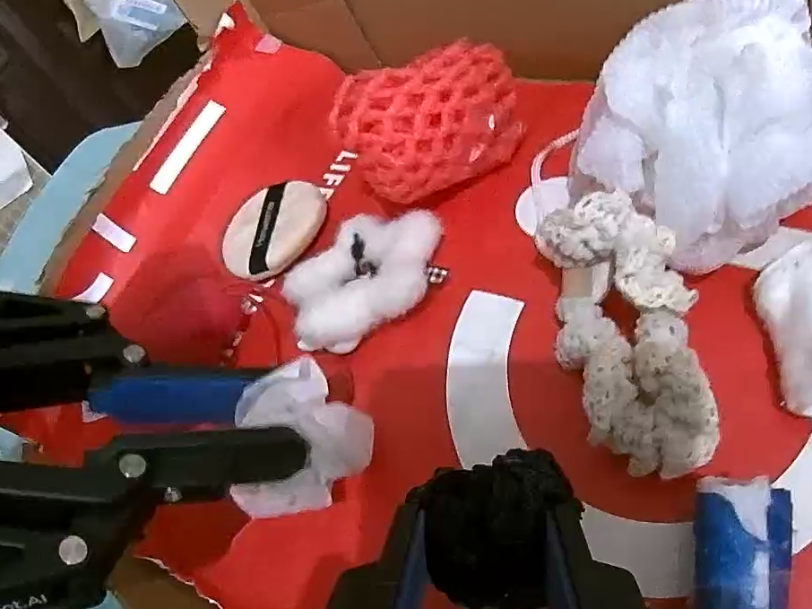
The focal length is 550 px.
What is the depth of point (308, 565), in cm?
16.3
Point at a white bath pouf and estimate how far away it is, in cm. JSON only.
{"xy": [709, 106], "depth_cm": 12.3}
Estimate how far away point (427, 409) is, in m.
0.175
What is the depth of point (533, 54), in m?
0.219
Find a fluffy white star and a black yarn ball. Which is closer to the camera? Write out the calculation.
Fluffy white star: pixel (364, 281), depth ~ 18.0 cm
Black yarn ball: pixel (498, 527), depth ~ 11.3 cm
Comparison: 11.3 < 18.0
Closer: black yarn ball
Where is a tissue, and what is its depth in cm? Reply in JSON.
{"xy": [315, 451], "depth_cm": 14.5}
